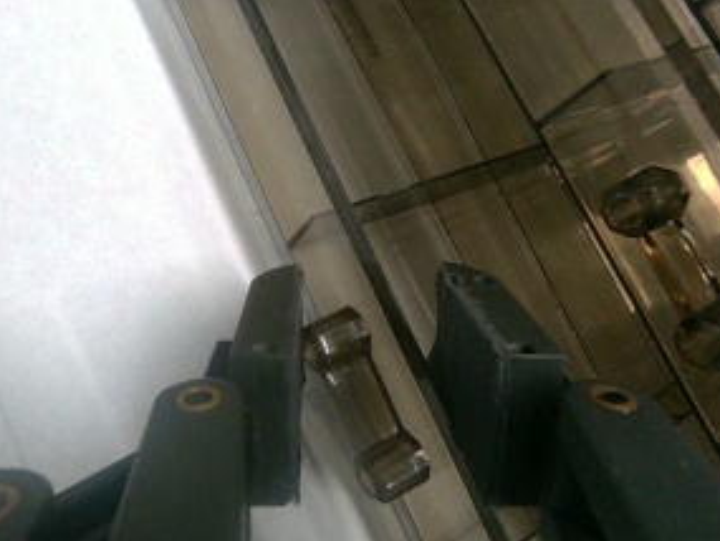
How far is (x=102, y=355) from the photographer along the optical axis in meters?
0.100

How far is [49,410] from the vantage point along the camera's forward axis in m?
0.093

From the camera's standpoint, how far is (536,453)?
0.076m

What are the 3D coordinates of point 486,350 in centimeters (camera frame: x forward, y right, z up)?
(7.8, 1.7, -1.1)

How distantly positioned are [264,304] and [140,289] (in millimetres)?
37

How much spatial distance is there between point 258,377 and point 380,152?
87mm

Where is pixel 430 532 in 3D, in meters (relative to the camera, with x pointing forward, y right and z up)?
(0.098, 0.012, -0.047)

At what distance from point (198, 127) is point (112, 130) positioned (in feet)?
0.060

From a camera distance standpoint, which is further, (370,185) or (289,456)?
(370,185)

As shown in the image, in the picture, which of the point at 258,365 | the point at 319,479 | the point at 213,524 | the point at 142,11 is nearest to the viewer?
the point at 213,524

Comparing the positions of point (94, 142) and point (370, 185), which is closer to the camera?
point (94, 142)

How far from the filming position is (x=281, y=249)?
4.21 inches

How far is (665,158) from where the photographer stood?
97 mm

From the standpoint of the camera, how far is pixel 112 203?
11.0cm

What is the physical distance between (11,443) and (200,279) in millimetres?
45

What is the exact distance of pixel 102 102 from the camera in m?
0.116

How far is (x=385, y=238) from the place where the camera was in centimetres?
13.2

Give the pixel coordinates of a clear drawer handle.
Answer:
[367, 405]
